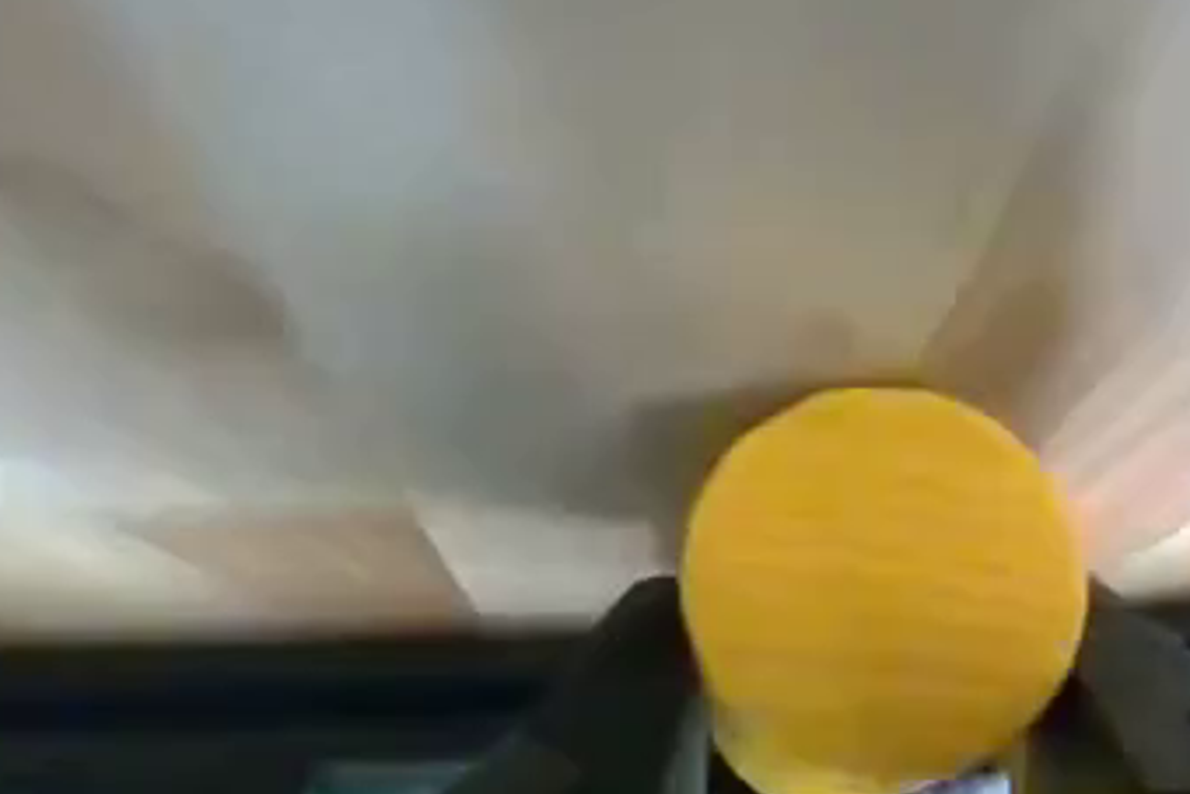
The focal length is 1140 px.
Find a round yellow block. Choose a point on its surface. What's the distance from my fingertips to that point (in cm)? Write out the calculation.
Where the fingertips would meet: pixel (800, 631), depth ≈ 10.9 cm
Round yellow block: pixel (887, 589), depth ≈ 8.4 cm
Ahead = object depth - fingertip depth = 8.4 - 10.9 = -2.5 cm
Right of the fingertips ≈ 0.4 cm
Down from the fingertips ≈ -0.7 cm
Straight-line distance = sqrt(ahead^2 + right^2 + down^2) = sqrt((-2.5)^2 + 0.4^2 + (-0.7)^2) = 2.6 cm
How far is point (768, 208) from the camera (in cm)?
6.6
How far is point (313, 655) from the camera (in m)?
0.165
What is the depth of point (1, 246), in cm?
6.7
